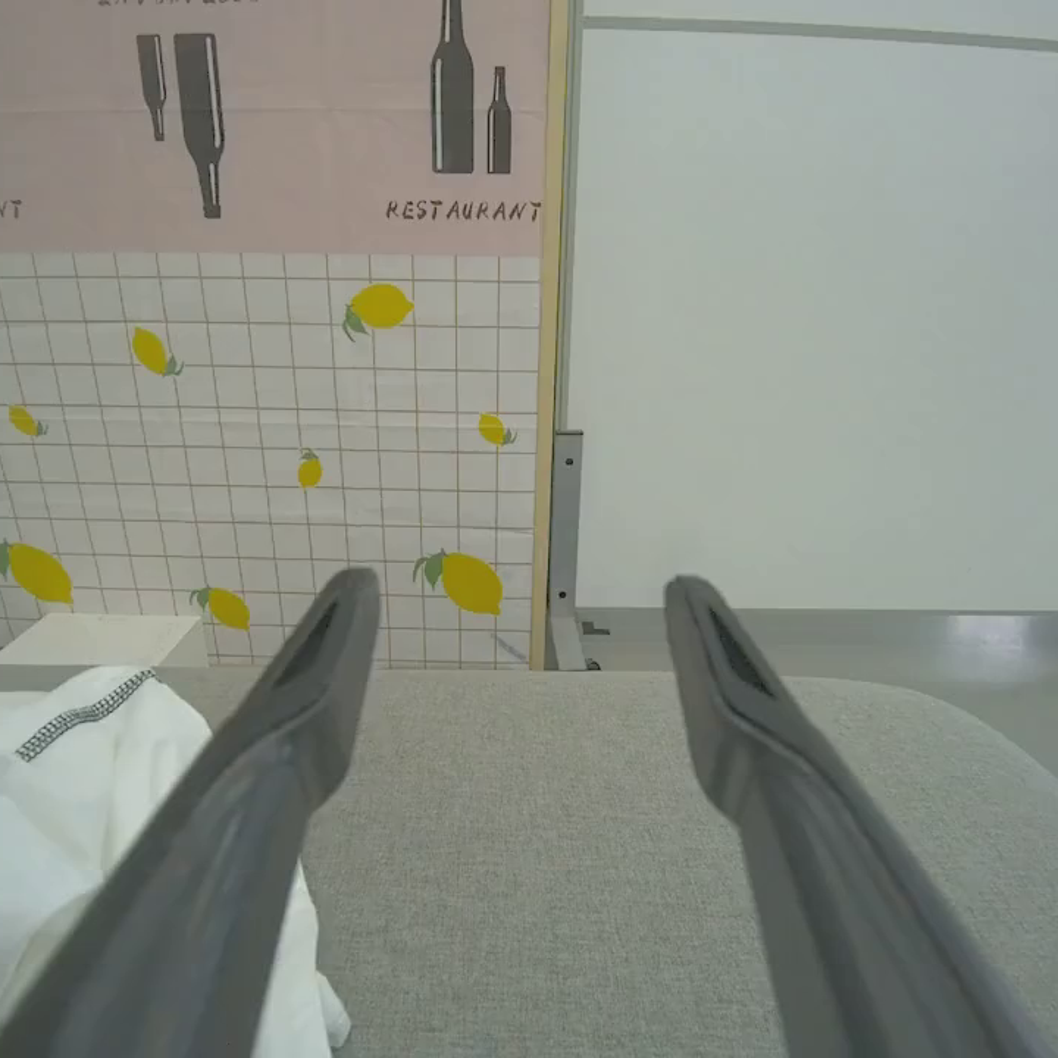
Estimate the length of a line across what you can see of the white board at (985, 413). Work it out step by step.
True size ≈ 79.5 cm
Endpoints: (976, 610), (1002, 49)
Size in pixels = √((1002 − 976)² + (610 − 49)²) = 562 px
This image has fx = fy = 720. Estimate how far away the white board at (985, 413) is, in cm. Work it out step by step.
Distance = focal length × true size / size in pixels = 720 × 79.5 / 562 = 101.9 cm
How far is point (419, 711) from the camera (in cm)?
42.8
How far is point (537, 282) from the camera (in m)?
0.829
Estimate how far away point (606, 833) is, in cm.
33.7
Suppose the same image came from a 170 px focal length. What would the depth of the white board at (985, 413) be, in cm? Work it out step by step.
Distance = focal length × true size / size in pixels = 170 × 79.5 / 562 = 24.0 cm
